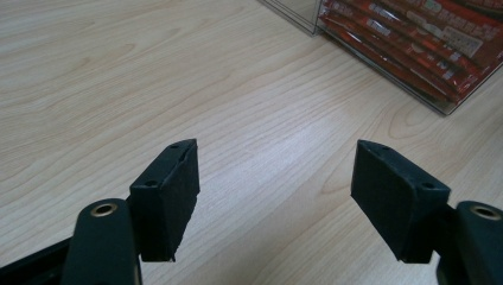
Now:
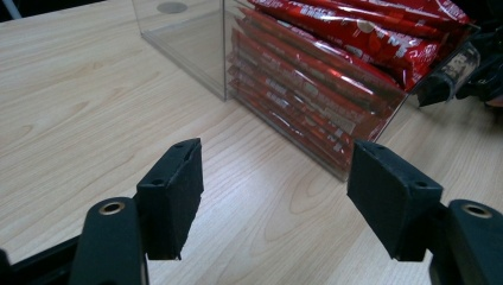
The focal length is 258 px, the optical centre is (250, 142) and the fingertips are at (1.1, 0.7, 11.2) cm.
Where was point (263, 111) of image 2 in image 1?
[356, 44]
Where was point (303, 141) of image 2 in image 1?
[400, 75]
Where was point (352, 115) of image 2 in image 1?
[483, 31]
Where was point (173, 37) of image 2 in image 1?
out of view
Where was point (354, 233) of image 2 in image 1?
[459, 162]
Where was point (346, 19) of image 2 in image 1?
out of view
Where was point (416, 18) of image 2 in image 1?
out of view
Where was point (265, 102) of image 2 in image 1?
[361, 34]
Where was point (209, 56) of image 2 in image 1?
out of view
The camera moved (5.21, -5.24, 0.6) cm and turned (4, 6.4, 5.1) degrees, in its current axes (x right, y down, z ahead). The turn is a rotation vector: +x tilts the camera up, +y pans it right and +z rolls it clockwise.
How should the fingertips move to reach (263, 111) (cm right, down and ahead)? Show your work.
Match in image 1: (356, 44)
Lens distortion: small
Without the rotation = (356, 44) rotated by (-4, -6.4, -5.1) degrees = (314, 60)
Parallax in x = 314 - 263 = 51 px
Pixels from centre = 314 - 250 = 64 px
Depth = (focal length × move right - pixels from centre × move ahead) / parallax = (258 × 5.21 - 64 × 0.6) / 51 = (1344.18 - 38.4) / 51 = 1305.78 / 51 = 25.6 cm
Right of the camera = (x - centre x) × depth / focal length = (263 - 250) × 25.6 / 258 = 1.3 cm
Down from the camera = (y - centre y) × depth / focal length = (111 - 142) × 25.6 / 258 = -3.1 cm
From the fingertips = (right, down, depth) - fingertips = (1.3, -3.1, 25.6) - (1.1, 0.7, 11.2) = (0.2, -3.8, 14.4) cm
Would the fingertips close on that exact spot? no
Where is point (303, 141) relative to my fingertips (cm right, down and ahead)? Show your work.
Match in image 1: (400, 75)
Lens distortion: small
Without the rotation = (400, 75) rotated by (-4, -6.4, -5.1) degrees = (356, 86)
Parallax in y = 86 - 141 = -55 px
Pixels from centre = 86 - 142 = -56 px
Depth = (focal length × move down - pixels from centre × move ahead) / parallax = (258 × (-5.24) - (-56) × 0.6) / (-55) = (-1351.92 - (-33.6)) / (-55) = -1318.32 / (-55) = 24.0 cm
Right of the camera = (x - centre x) × depth / focal length = (303 - 250) × 24.0 / 258 = 4.9 cm
Down from the camera = (y - centre y) × depth / focal length = (141 - 142) × 24.0 / 258 = -0.1 cm
From the fingertips = (right, down, depth) - fingertips = (4.9, -0.1, 24.0) - (1.1, 0.7, 11.2) = (3.8, -0.8, 12.8) cm
Would the fingertips close on that exact spot? no
